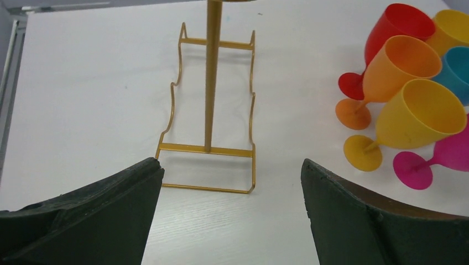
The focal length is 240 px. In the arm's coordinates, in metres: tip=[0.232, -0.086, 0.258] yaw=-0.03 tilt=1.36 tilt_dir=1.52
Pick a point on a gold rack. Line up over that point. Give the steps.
Gold rack: at (212, 42)
Spot straight below the gripper: (221, 218)
Gap right in the picture ≈ -0.016 m
Gap up in the picture ≈ 0.092 m
Picture right, in the arm's axes = (cos(yaw), sin(yaw)) = (cos(-0.03), sin(-0.03)) = (1.000, -0.030)
Picture up, in the arm's axes = (-sin(yaw), cos(yaw)) = (0.030, 1.000)
Move = gap right × picture right + gap up × picture up = -0.016 × (1.000, -0.030) + 0.092 × (0.030, 1.000) = (-0.013, 0.092) m
New position = tip + move = (0.232, -0.086) + (-0.013, 0.092) = (0.219, 0.006) m
Distance to move = √((-0.013)² + 0.092²) = 0.093 m
Lined up to begin with (within 0.02 m)? 0.093 ≥ 0.02, so no
